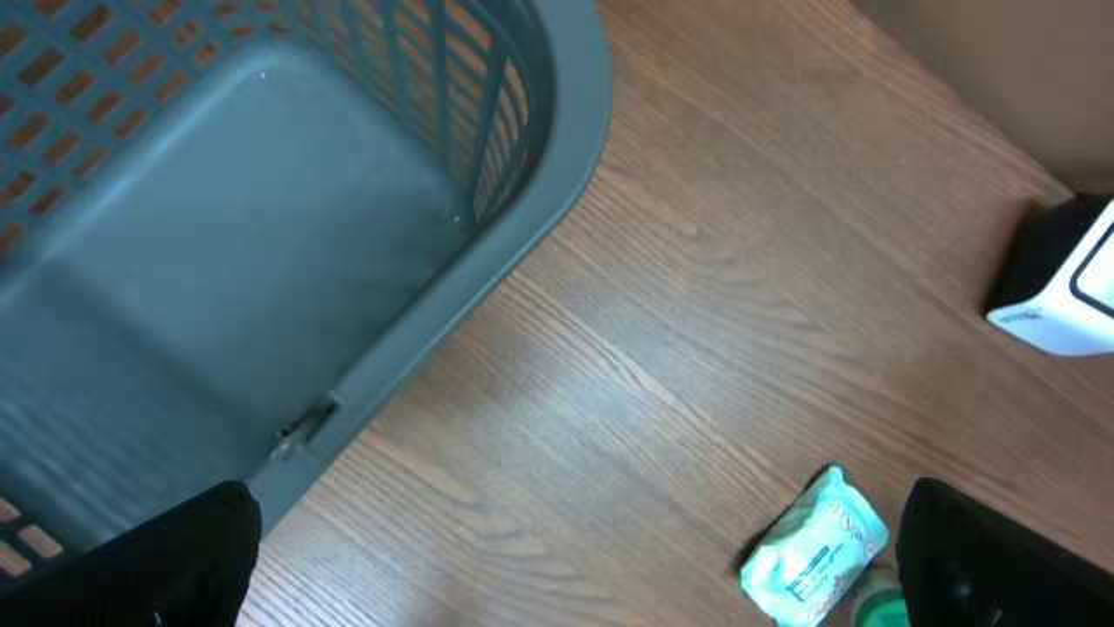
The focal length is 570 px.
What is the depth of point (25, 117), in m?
0.32
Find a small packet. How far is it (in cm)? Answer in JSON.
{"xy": [822, 542], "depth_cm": 44.9}
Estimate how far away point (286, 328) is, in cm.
42.8
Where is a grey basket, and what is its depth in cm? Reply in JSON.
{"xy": [296, 164], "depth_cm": 43.6}
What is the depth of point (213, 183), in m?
0.43
